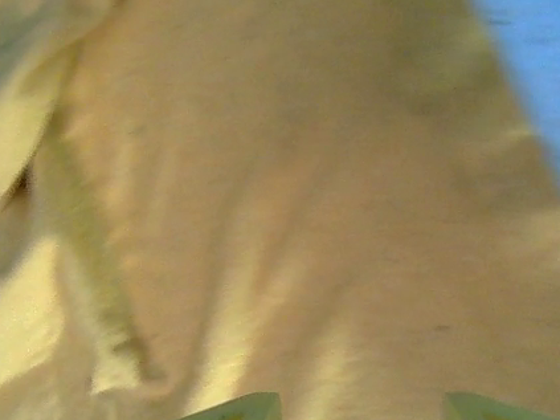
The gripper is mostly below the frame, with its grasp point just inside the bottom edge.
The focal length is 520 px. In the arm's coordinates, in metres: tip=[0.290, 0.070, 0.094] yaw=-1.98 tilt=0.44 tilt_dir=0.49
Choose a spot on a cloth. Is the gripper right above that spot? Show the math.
Cloth: pixel (237, 163)
Going straight down, the gripper lands at: (449, 284)
Error right in the image ≈ -0.078 m
Error up in the image ≈ 0.039 m
Image right, in the arm's axes = (cos(yaw), sin(yaw)) = (cos(-1.98), sin(-1.98)) = (-0.398, -0.917)
Image up, in the arm's axes = (-sin(yaw), cos(yaw)) = (0.917, -0.398)
Move = error right · image right + error up · image up = -0.078 · (-0.398, -0.917) + 0.039 · (0.917, -0.398) = (0.067, 0.056) m
Goal = tip + move = (0.290, 0.070) + (0.067, 0.056) = (0.357, 0.126) m
Length of the move = √(0.067² + 0.056²) = 0.087 m
Lined up (within 0.02 m)? 0.087 ≥ 0.02, so no
